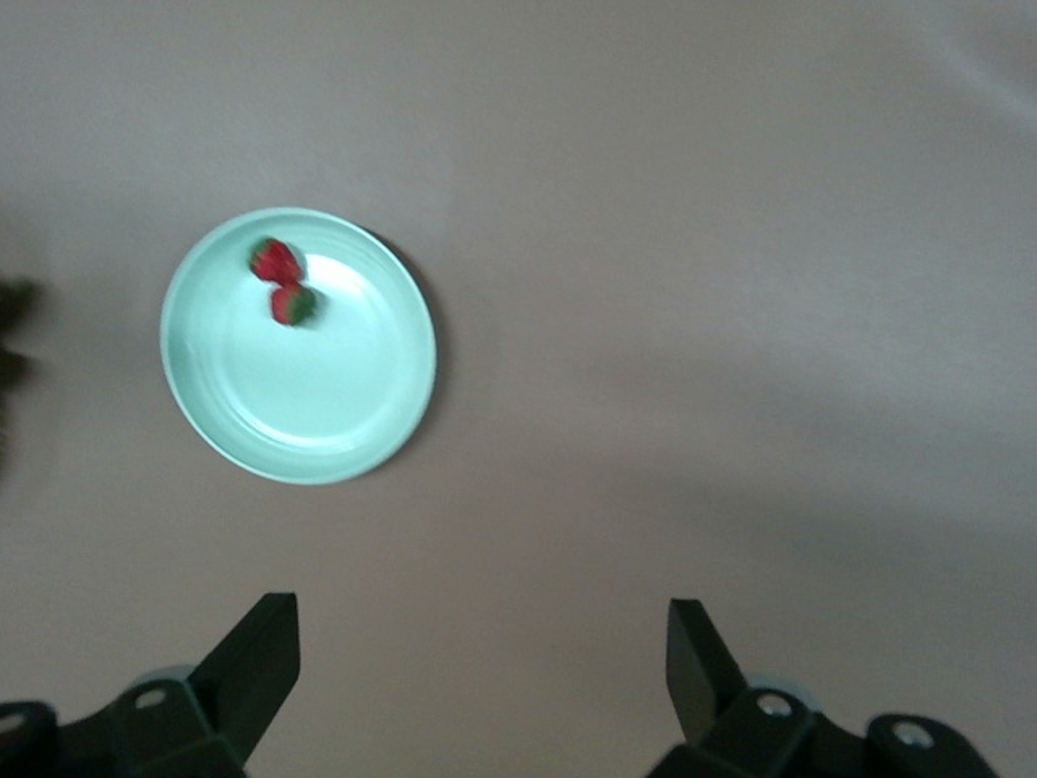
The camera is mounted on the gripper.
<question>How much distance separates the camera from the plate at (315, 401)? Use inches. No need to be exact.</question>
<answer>About 19 in</answer>
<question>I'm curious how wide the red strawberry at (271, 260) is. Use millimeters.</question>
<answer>About 30 mm</answer>
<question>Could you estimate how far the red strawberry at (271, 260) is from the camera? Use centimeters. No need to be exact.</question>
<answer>About 43 cm</answer>
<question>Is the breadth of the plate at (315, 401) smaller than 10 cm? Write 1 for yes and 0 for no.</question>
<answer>0</answer>
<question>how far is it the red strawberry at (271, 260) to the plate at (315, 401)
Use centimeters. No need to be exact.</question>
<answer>About 11 cm</answer>
